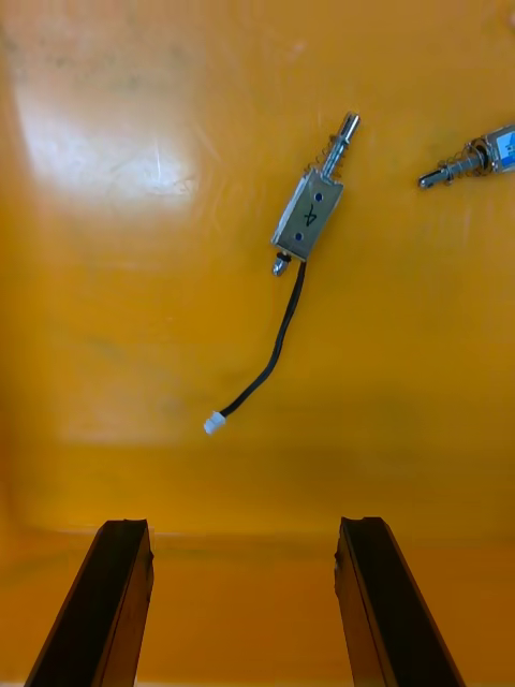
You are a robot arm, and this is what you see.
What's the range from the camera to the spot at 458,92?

15.2 centimeters

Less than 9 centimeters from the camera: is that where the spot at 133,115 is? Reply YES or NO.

NO

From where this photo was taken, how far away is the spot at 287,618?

17.6 centimeters

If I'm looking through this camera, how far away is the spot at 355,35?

14.6 centimeters

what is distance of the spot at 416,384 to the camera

18.8 centimeters

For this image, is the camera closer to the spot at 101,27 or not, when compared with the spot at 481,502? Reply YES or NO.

YES

